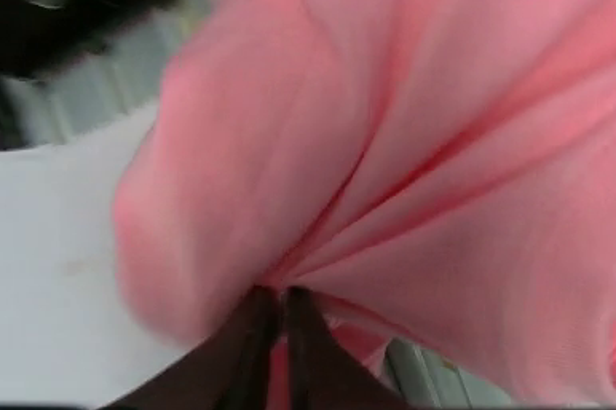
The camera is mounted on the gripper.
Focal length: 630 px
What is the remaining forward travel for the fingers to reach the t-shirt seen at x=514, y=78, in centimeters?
3.1 centimeters.
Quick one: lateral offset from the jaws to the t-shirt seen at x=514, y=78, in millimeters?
Right 52 millimeters.
